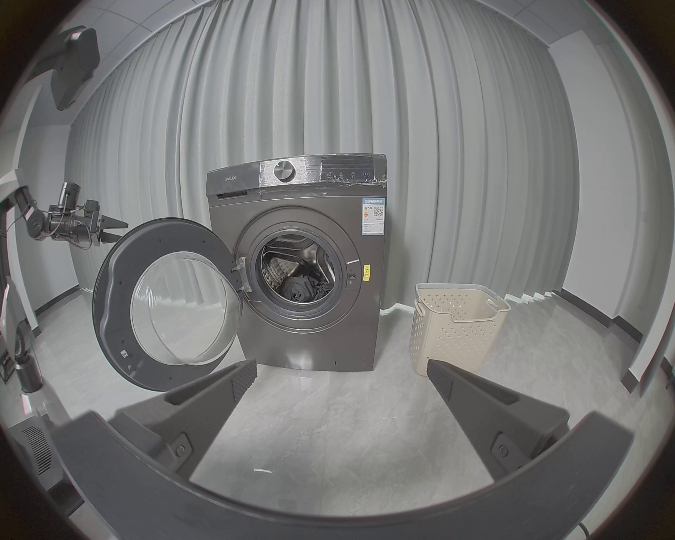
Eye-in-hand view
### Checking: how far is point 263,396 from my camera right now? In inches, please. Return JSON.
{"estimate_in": 24.4}

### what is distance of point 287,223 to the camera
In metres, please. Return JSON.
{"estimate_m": 0.553}

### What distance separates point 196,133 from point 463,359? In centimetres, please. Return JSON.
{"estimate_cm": 199.4}

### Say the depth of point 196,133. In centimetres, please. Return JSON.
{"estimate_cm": 85.7}

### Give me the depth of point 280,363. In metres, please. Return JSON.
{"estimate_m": 0.753}

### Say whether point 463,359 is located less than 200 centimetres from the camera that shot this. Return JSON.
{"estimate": true}

